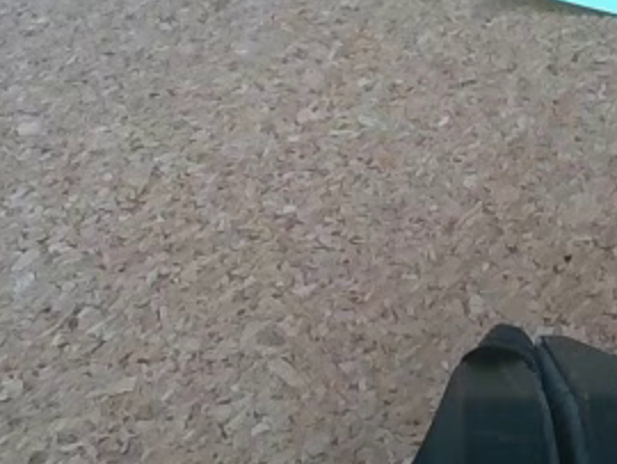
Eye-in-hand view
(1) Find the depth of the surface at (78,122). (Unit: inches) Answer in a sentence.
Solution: Seen from the camera, the surface at (78,122) lies at a depth of 6.0 in.
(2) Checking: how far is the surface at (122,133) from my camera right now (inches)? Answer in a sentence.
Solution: Measured from the camera, the surface at (122,133) is 5.8 in away.
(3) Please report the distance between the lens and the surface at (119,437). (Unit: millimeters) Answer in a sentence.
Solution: The range from the camera to the surface at (119,437) is 107 mm.
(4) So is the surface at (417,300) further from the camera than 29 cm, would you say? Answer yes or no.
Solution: No.
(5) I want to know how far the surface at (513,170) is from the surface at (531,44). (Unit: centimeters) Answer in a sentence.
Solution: Taking depth into account, the surface at (513,170) and the surface at (531,44) are 3.4 cm apart.
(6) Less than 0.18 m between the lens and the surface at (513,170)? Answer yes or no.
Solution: Yes.
